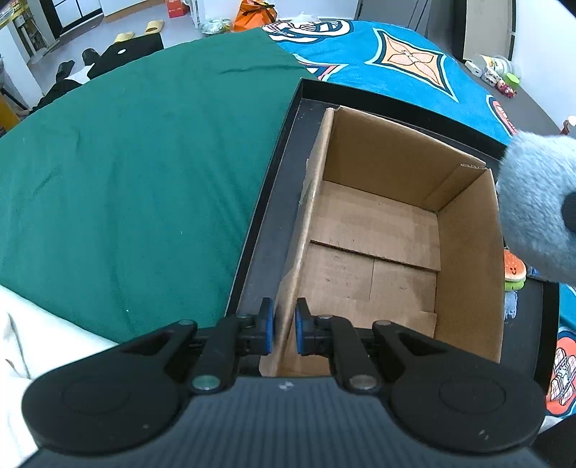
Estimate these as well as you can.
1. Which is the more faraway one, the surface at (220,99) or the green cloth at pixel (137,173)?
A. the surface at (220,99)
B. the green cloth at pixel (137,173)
A.
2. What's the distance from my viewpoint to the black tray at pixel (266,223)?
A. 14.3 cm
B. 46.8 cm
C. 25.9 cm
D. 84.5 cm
C.
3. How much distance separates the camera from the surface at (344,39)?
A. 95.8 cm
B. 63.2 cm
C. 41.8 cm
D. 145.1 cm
C.
